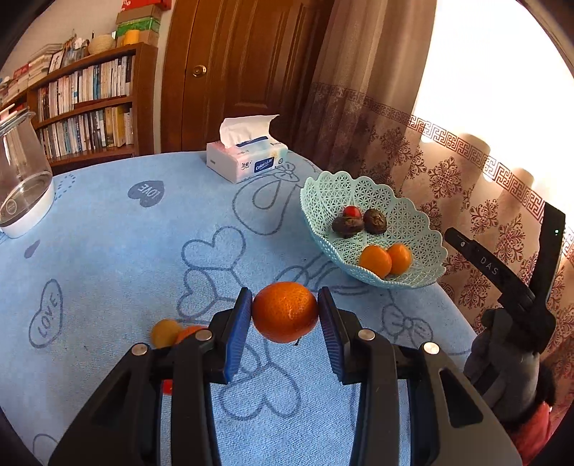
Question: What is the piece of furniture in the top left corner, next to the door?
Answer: It is a wooden bookcase filled with books.

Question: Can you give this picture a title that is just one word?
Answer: Harvest

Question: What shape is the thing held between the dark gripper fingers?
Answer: It is round, like a ball.

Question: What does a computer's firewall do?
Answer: A firewall monitors network traffic and blocks connections that its rules don't allow.

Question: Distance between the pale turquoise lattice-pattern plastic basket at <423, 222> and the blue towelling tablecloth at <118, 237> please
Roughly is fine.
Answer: 42 centimetres.

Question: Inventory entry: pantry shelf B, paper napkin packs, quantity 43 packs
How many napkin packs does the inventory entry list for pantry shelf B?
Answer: The entry lists 43 packs.

